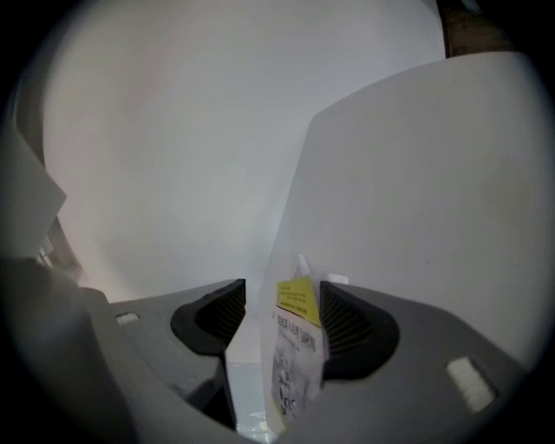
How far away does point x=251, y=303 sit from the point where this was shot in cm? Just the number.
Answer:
66.8
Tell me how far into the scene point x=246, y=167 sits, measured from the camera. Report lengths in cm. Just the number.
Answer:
34.1
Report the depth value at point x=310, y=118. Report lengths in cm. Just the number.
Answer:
29.0
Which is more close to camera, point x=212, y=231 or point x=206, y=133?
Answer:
point x=206, y=133
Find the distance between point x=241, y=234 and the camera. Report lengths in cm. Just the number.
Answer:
44.6
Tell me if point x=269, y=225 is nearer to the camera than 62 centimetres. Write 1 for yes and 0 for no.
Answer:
1
